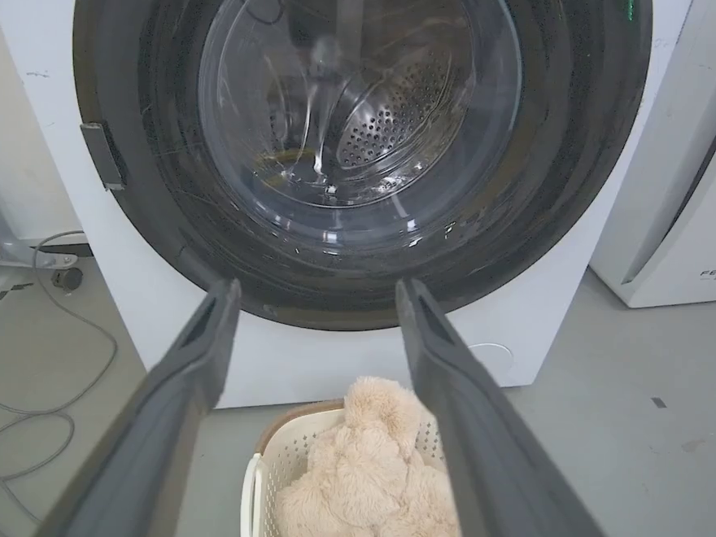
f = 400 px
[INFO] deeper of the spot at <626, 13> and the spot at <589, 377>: The spot at <589, 377>.
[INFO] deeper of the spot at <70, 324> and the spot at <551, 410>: The spot at <70, 324>.
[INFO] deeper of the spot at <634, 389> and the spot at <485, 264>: The spot at <634, 389>.
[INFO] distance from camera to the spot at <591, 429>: 65 centimeters.
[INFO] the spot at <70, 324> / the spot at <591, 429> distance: 102 centimeters.
